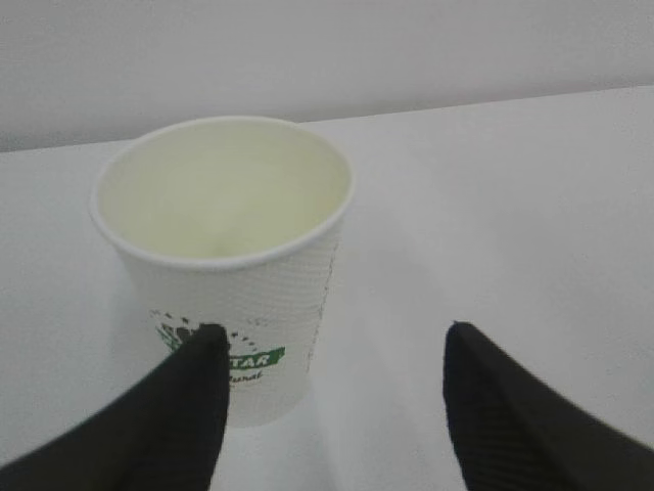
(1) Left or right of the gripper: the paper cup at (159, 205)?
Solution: Left.
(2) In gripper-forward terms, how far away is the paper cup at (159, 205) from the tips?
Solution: Approx. 3.8 in.
